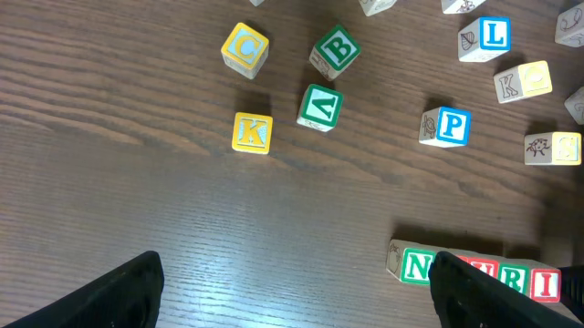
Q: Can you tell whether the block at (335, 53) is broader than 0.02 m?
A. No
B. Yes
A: B. Yes
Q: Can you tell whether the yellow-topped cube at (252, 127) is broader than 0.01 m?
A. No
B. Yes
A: B. Yes
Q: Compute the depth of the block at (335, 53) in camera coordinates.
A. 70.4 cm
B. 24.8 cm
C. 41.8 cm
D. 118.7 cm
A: B. 24.8 cm
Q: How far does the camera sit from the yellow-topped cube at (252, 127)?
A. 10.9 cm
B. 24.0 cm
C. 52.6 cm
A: B. 24.0 cm
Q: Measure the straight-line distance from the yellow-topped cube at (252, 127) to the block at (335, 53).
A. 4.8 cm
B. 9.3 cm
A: B. 9.3 cm
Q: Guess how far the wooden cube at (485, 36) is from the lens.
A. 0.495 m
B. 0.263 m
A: B. 0.263 m
